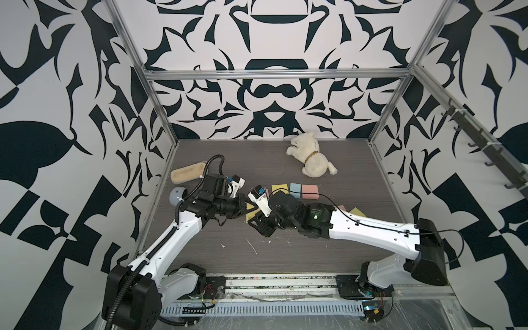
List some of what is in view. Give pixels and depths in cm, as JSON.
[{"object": "white plush dog toy", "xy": [305, 148], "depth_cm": 105.4}]
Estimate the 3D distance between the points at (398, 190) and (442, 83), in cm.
51.1
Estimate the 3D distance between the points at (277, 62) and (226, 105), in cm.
33.7
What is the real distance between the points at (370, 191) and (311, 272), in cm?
48.6
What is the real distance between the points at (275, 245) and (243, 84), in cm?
74.1
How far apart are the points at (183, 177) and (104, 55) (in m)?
0.556
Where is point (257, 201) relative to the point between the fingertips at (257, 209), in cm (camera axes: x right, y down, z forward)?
0.6, -5.4, -13.3
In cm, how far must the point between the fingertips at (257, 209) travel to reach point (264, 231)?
16.0
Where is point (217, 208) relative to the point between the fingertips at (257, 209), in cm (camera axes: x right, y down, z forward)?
-12.0, -2.8, -10.6
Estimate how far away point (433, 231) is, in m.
0.435
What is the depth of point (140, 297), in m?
0.388
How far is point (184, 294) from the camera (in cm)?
58.9
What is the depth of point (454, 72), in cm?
73.8
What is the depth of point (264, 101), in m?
1.070
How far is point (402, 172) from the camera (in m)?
1.009
